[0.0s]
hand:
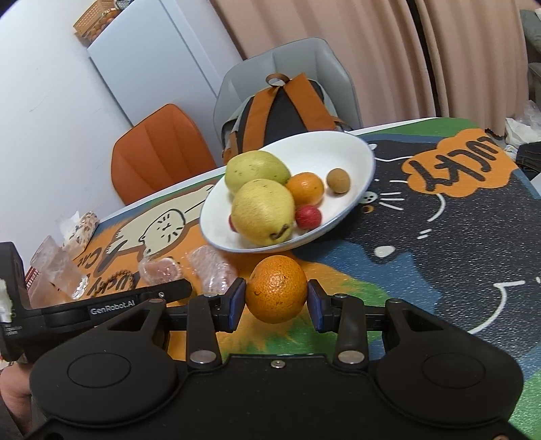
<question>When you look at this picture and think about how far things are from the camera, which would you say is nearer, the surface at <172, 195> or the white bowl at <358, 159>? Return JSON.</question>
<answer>{"answer": "white bowl at <358, 159>"}</answer>
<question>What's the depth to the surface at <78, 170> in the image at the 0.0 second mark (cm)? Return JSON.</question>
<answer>{"answer_cm": 79}</answer>
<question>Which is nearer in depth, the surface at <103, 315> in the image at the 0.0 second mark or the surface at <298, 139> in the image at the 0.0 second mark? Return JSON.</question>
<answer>{"answer": "surface at <103, 315> in the image at the 0.0 second mark"}</answer>
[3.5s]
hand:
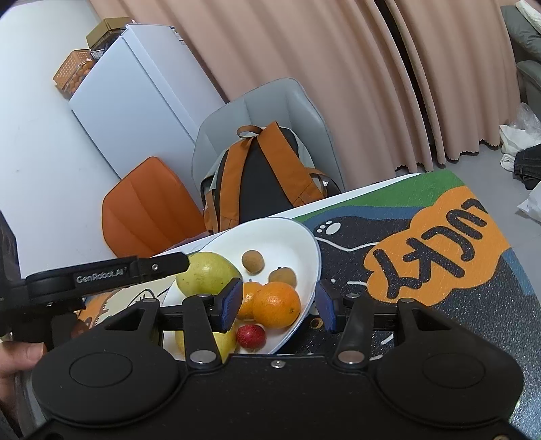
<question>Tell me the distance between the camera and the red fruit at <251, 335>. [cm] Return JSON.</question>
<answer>{"answer_cm": 20}</answer>
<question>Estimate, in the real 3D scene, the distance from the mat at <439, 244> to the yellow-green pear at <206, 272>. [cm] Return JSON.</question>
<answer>{"answer_cm": 24}</answer>
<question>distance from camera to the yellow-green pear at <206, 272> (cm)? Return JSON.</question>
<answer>{"answer_cm": 25}</answer>
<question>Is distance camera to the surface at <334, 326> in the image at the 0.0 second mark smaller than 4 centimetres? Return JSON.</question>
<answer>{"answer": false}</answer>
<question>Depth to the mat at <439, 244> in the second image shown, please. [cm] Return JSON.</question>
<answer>{"answer_cm": 20}</answer>
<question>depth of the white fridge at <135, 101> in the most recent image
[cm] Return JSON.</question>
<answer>{"answer_cm": 84}</answer>
